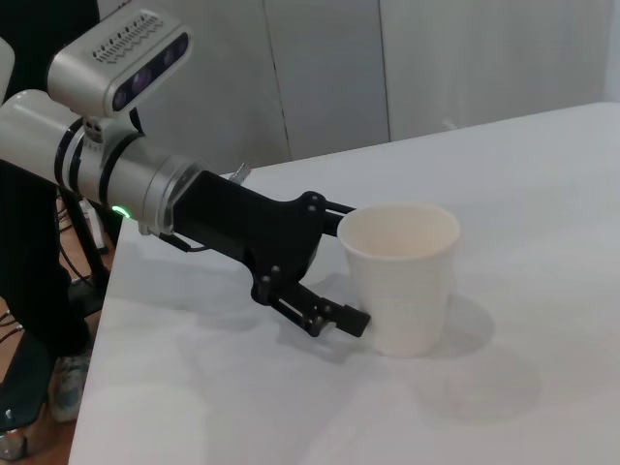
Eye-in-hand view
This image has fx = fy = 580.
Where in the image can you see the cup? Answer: x=402, y=276
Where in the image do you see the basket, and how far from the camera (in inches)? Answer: Not found.
